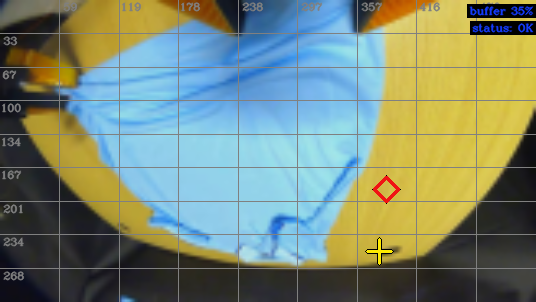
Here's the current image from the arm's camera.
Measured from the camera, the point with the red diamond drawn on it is 0.231 meters away.
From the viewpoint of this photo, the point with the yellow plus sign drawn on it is 0.404 meters away.
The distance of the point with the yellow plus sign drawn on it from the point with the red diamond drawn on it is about 0.288 meters.
